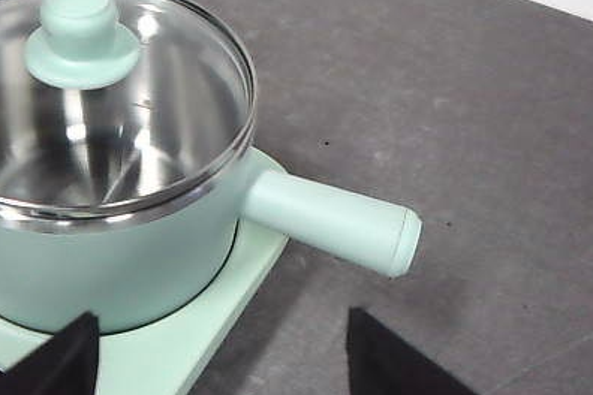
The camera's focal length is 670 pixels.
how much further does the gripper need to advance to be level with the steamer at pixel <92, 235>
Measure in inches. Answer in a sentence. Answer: Counting only the direction the gripper points, the steamer at pixel <92, 235> is ahead of the jaw tips by 5.1 inches.
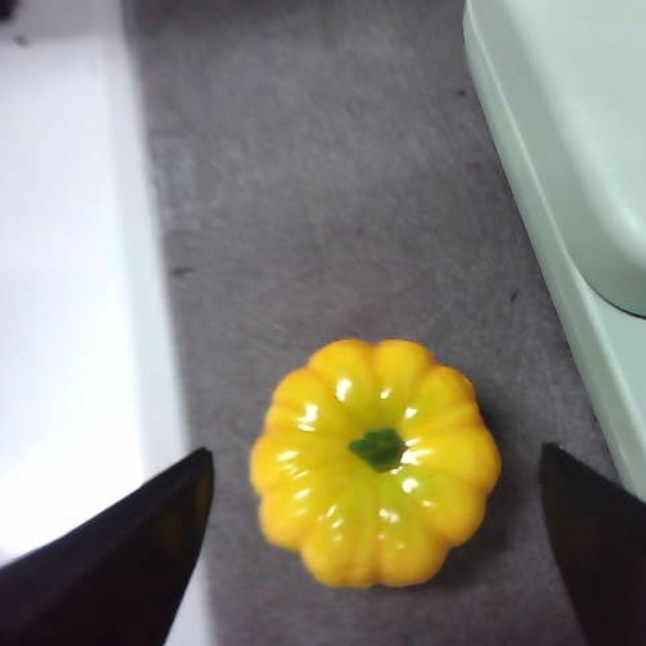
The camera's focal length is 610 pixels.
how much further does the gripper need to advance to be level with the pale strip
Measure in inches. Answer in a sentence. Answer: Counting only the direction the gripper points, the pale strip is ahead of the jaw tips by 5.1 inches.
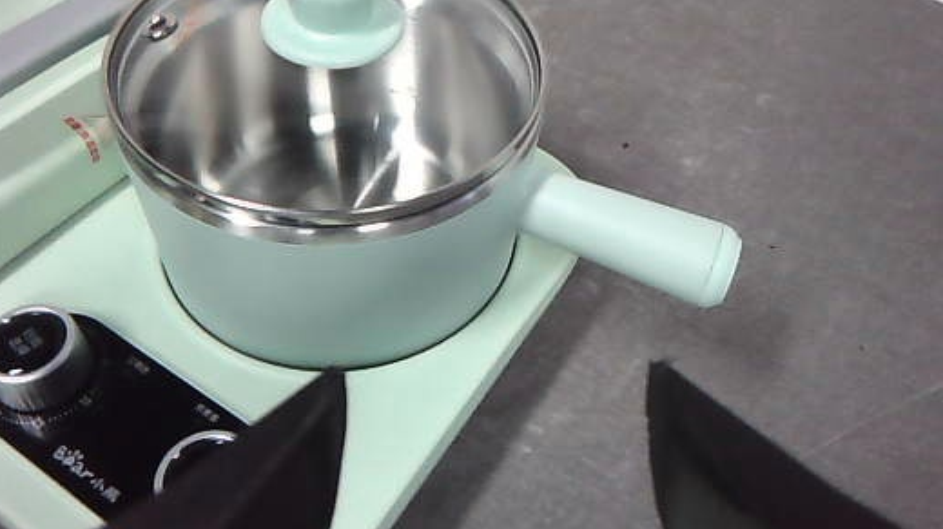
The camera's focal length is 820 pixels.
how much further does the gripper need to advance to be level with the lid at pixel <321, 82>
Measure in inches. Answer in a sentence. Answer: Counting only the direction the gripper points, the lid at pixel <321, 82> is ahead of the jaw tips by 7.0 inches.
